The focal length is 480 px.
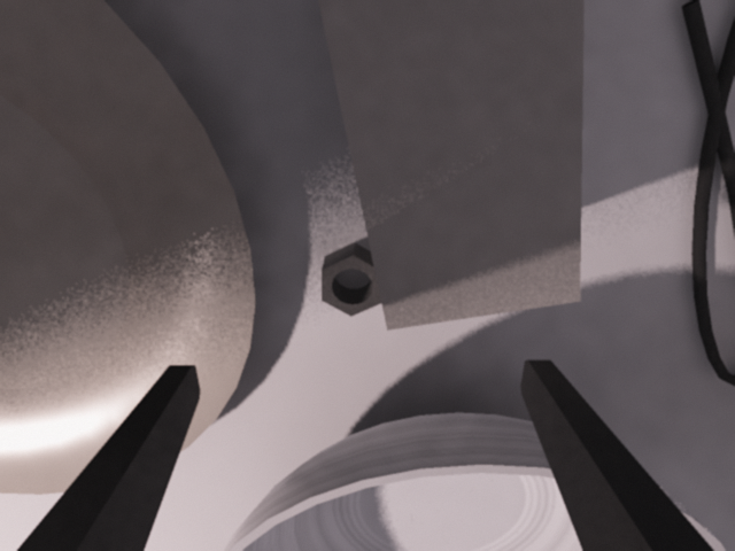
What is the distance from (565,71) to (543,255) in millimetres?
38

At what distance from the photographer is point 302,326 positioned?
0.172 m

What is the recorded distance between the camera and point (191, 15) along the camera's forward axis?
12.7 cm

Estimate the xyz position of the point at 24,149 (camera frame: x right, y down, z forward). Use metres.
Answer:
(-0.099, -0.036, 0.140)

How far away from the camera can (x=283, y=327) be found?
0.173 metres

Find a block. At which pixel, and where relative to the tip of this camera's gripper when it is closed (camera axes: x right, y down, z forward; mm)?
(464, 149), offset (21, -48, -14)

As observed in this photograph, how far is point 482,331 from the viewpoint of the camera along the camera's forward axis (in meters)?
0.172

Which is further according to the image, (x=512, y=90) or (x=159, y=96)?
(x=159, y=96)

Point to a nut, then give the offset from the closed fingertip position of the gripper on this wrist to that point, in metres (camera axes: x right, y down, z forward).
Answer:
(343,294), offset (-0.006, -0.017, 0.049)

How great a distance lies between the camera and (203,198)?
0.444 feet

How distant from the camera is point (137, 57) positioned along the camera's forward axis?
0.118m

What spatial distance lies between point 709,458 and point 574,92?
0.606ft

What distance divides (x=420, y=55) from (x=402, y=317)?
57 millimetres

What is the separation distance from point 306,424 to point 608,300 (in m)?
0.122

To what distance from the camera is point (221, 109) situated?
13.8cm

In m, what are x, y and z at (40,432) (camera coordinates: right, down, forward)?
(-0.125, 0.060, 0.185)

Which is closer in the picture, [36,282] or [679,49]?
[679,49]

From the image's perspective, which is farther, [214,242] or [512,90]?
[214,242]

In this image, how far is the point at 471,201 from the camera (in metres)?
0.102
